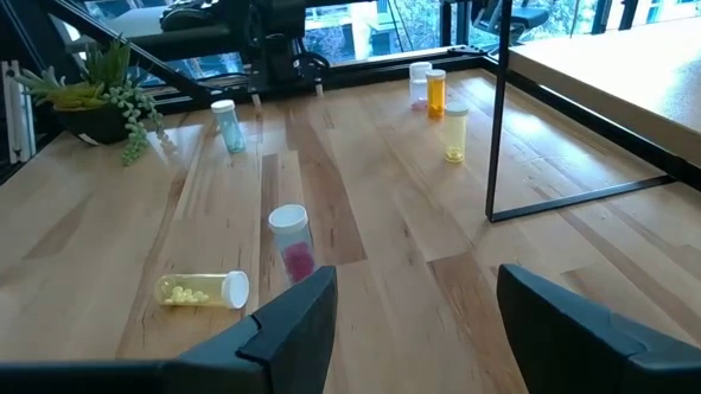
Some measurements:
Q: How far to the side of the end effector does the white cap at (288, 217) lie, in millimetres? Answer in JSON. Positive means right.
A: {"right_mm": -79}
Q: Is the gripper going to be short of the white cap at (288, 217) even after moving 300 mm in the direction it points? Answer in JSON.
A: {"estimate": false}
